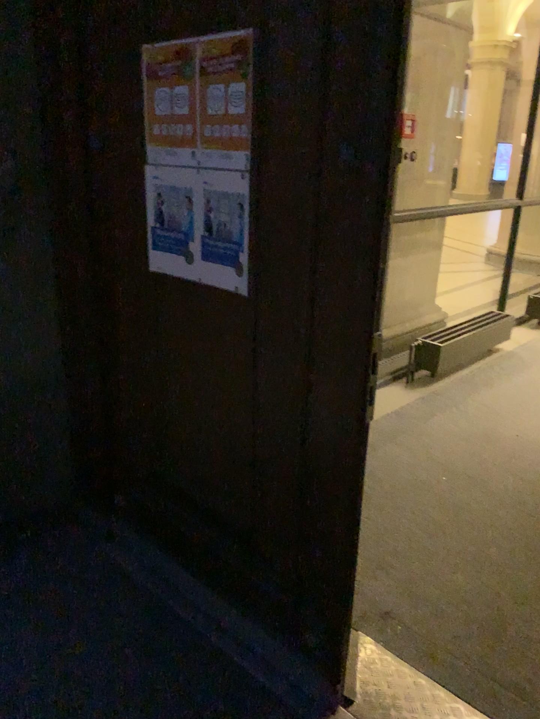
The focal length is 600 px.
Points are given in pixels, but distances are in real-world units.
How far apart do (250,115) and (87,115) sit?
0.75m

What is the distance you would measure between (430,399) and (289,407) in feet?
8.59

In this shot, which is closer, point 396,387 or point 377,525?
point 377,525

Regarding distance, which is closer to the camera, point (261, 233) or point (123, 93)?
point (261, 233)

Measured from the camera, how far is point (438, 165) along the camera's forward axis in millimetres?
4605

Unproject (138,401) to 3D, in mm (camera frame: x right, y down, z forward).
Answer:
(-447, 171, 2037)

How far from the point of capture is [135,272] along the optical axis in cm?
188

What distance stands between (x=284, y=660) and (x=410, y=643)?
0.47m

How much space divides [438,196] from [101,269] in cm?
329

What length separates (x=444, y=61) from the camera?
169 inches

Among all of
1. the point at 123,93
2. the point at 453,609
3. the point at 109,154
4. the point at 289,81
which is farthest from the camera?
the point at 453,609

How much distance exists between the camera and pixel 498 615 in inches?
82.4

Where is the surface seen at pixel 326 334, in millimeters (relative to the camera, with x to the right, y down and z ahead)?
(131, -40, 1369)

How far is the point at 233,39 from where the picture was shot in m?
1.39

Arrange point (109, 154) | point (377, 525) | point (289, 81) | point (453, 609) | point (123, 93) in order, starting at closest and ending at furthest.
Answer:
point (289, 81) → point (123, 93) → point (109, 154) → point (453, 609) → point (377, 525)

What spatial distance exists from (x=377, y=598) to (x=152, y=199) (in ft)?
5.15

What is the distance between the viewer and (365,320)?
4.22 ft

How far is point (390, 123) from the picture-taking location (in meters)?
1.15

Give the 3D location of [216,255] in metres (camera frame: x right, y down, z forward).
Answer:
(-0.14, -0.26, 1.60)

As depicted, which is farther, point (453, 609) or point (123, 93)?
point (453, 609)

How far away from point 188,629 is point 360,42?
1.73 metres

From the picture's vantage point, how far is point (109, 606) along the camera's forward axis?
1999mm

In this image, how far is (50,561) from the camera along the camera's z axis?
221 centimetres
